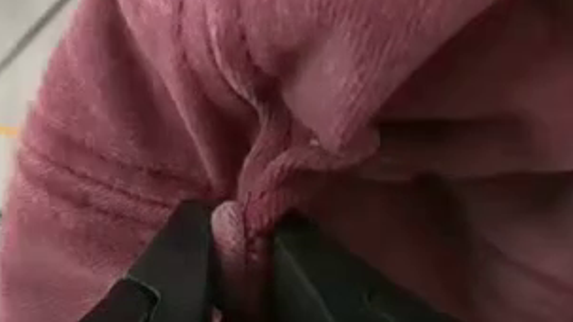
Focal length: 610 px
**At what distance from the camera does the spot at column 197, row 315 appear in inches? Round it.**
3

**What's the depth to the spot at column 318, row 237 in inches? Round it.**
4

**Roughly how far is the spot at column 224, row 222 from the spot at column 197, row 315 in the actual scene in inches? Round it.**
1

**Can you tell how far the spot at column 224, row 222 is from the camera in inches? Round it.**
4

